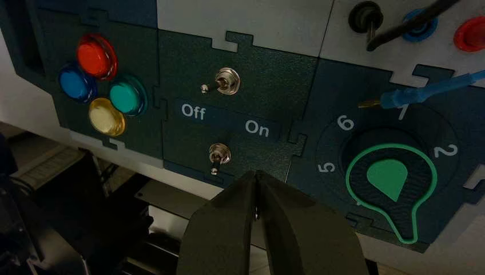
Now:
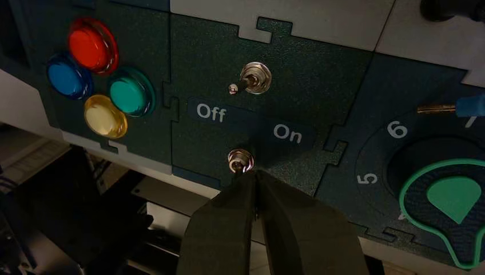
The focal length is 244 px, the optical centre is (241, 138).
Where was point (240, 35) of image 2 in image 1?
[213, 46]
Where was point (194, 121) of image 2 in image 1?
[180, 119]
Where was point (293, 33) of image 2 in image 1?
[254, 43]
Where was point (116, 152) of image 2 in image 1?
[115, 148]
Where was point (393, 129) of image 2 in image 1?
[342, 122]
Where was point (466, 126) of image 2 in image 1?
[399, 118]
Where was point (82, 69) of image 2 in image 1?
[87, 76]
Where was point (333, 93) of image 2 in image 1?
[290, 92]
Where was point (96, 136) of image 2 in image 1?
[99, 134]
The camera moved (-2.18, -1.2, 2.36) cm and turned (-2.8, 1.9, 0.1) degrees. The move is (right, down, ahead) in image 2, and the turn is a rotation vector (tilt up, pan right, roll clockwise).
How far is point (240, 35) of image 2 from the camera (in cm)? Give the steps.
Match in image 1: (213, 46)
Lens distortion: small
Corrected for the turn = (213, 46) rotated by (2.8, -1.9, -0.1) degrees = (204, 32)
Parallax in x = 204 − 240 = -36 px
Pixels from centre = 204 − 241 = -37 px
Depth = (focal length × move right − pixels from centre × move ahead) ÷ parallax = (244 × (-2.18) − (-37) × 2.36) ÷ (-36) = (-531.92 − (-87.32)) ÷ (-36) = -444.6 ÷ (-36) = 12.4 cm
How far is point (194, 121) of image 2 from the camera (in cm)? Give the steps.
Match in image 1: (180, 119)
Lens distortion: small
Corrected for the turn = (180, 119) rotated by (2.8, -1.9, -0.1) degrees = (171, 107)
Parallax in x = 171 − 194 = -23 px
Pixels from centre = 171 − 241 = -70 px
Depth = (focal length × move right − pixels from centre × move ahead) ÷ parallax = (244 × (-2.18) − (-70) × 2.36) ÷ (-23) = (-531.92 − (-165.2)) ÷ (-23) = -366.72 ÷ (-23) = 15.9 cm
